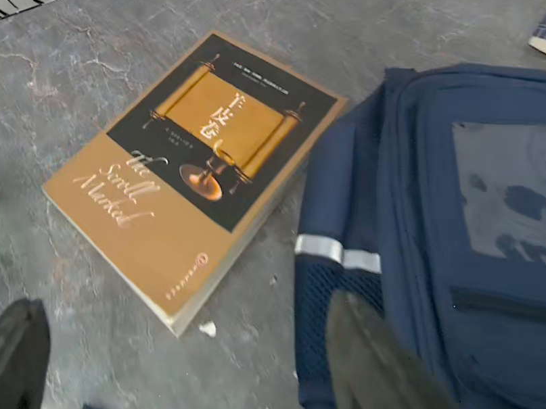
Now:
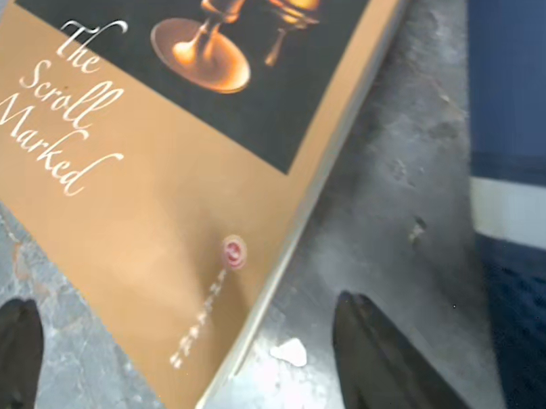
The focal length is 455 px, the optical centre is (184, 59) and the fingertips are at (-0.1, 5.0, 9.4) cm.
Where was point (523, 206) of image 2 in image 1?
[310, 241]
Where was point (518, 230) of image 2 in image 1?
[308, 248]
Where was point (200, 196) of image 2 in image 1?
[190, 235]
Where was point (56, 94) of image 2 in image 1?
[120, 181]
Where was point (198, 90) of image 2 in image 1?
[197, 195]
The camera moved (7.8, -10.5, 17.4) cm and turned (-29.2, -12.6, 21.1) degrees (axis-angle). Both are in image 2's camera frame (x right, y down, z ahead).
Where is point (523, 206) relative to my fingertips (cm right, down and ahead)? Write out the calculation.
Match in image 1: (310, 241)
Lens distortion: small, but non-square pixels can throw off triangulation
Estimated depth ≈ 8.5 cm
Right of the camera ≈ 6.4 cm
Down from the camera ≈ 2.6 cm
Offset = (right, down, depth) - fingertips = (6.4, 2.6, 8.5) - (-0.1, 5.0, 9.4) = (6.5, -2.4, -0.9) cm
Would the fingertips close on that exact spot? no
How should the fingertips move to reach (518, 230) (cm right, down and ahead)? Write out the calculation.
Match in image 1: (308, 248)
Lens distortion: small, but non-square pixels can throw off triangulation
Estimated depth ≈ 8.5 cm
Right of the camera ≈ 6.3 cm
Down from the camera ≈ 3.0 cm
Offset = (right, down, depth) - fingertips = (6.3, 3.0, 8.5) - (-0.1, 5.0, 9.4) = (6.4, -2.0, -0.9) cm
Would the fingertips close on that exact spot? no
